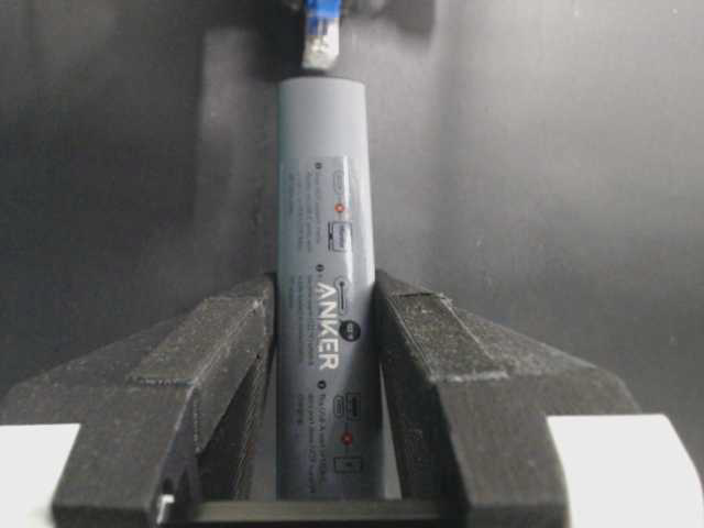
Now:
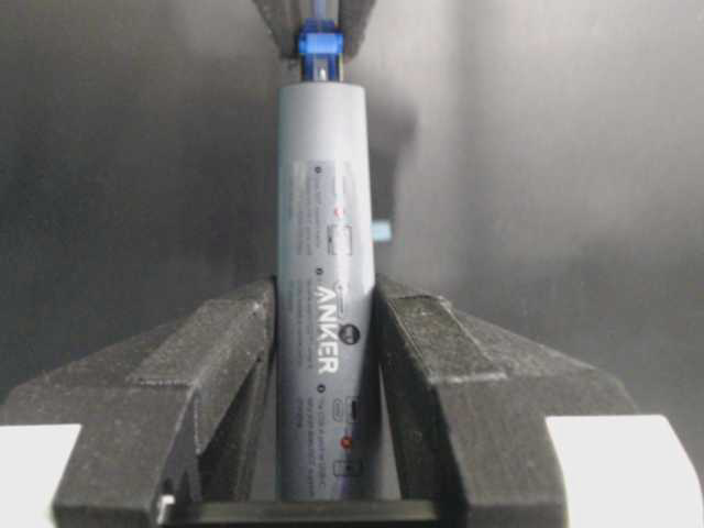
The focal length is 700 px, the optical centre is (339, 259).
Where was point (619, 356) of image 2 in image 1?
[561, 301]
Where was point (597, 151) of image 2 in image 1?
[561, 111]
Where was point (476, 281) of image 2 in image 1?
[439, 214]
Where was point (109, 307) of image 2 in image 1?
[86, 187]
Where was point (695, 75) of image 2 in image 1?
[654, 57]
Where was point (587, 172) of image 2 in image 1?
[550, 129]
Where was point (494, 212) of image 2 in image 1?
[463, 153]
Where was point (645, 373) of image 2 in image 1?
[582, 319]
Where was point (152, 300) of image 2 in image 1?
[130, 187]
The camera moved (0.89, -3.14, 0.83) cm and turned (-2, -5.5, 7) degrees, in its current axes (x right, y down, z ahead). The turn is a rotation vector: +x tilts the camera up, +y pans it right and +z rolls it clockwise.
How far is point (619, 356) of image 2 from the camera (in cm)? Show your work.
Same point in image 1: (561, 301)
Lens distortion: small
With the camera's turn undone = (561, 301) rotated by (2, 5.5, -7) degrees = (639, 245)
Parallax in y = 245 - 356 = -111 px
Pixels from centre = 245 - 259 = -14 px
Depth = (focal length × move down - pixels from centre × move ahead) / parallax = (700 × (-3.14) - (-14) × 0.83) / (-111) = (-2198 - (-11.62)) / (-111) = -2186.38 / (-111) = 19.7 cm
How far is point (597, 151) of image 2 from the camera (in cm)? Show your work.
Same point in image 1: (561, 111)
Lens distortion: small
With the camera's turn undone = (561, 111) rotated by (2, 5.5, -7) degrees = (617, 48)
Parallax in y = 48 - 151 = -103 px
Pixels from centre = 48 - 259 = -211 px
Depth = (focal length × move down - pixels from centre × move ahead) / parallax = (700 × (-3.14) - (-211) × 0.83) / (-103) = (-2198 - (-175.13)) / (-103) = -2022.87 / (-103) = 19.6 cm
